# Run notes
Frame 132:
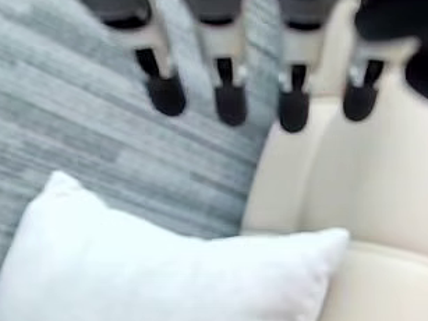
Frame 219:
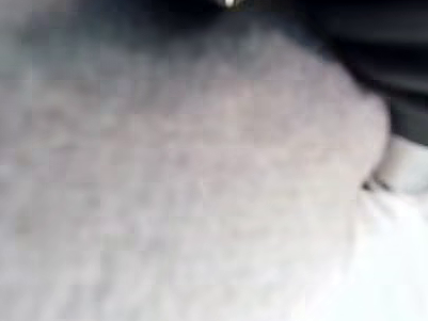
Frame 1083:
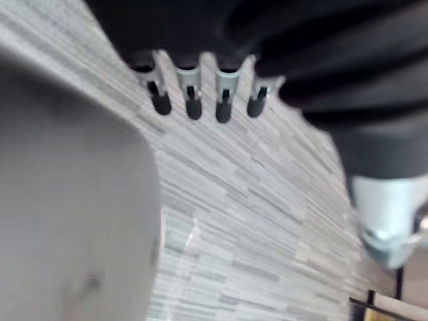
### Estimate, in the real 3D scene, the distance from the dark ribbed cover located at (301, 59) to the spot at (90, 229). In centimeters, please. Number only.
12.8

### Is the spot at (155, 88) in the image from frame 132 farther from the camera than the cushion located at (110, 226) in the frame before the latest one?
yes

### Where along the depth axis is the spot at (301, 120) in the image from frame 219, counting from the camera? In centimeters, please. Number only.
7.1

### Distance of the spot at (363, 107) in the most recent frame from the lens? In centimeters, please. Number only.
10.1

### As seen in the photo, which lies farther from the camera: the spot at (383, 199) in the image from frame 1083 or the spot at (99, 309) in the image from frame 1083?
spot at (383, 199) in the image from frame 1083

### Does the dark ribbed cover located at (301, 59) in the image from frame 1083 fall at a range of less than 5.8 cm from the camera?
no

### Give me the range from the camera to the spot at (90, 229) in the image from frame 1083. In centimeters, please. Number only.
9.8

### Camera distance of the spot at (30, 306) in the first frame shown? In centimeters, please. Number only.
44.7

